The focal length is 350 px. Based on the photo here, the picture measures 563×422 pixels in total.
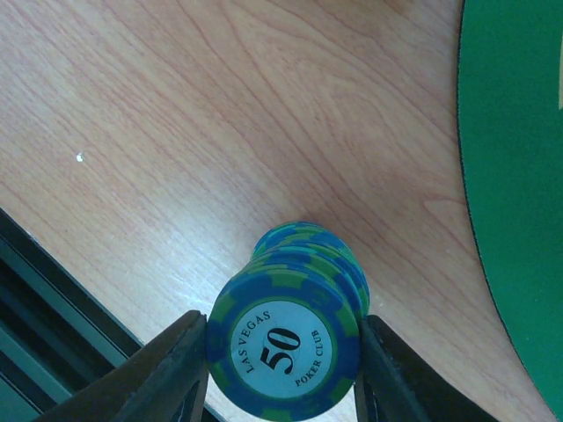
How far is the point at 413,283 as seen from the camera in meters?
0.14

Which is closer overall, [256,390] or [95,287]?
[256,390]

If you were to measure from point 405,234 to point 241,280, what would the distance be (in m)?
0.08

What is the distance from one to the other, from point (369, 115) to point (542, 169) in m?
0.07

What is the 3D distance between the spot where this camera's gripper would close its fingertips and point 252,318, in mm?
16

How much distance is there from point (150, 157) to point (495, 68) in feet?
0.45

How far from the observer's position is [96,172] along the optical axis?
141 mm

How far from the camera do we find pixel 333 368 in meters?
0.08

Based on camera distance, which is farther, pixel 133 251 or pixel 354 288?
pixel 133 251

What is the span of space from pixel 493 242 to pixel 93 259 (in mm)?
162

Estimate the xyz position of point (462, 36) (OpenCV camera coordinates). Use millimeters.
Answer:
(66, -64, 125)

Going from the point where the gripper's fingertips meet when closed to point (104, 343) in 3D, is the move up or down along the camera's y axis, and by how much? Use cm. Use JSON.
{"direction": "down", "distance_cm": 2.6}

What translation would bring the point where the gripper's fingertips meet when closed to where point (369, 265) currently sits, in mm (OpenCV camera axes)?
(34, -12, 42)

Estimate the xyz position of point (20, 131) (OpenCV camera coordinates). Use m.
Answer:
(-0.108, -0.033, 0.141)

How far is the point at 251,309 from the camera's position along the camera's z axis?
84 mm

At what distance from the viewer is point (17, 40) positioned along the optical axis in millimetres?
138

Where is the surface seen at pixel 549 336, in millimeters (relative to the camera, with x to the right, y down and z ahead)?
(104, 49, 133)

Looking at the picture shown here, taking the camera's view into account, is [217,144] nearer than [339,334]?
No

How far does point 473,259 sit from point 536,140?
5.0 centimetres

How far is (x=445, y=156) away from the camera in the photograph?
13.1 centimetres

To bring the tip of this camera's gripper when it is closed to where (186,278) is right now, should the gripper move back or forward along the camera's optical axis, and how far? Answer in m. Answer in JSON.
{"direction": "forward", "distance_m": 0.047}

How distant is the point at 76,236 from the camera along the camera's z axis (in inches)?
5.67

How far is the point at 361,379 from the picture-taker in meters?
0.09

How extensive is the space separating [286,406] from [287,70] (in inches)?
4.43

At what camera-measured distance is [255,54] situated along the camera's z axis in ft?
0.43
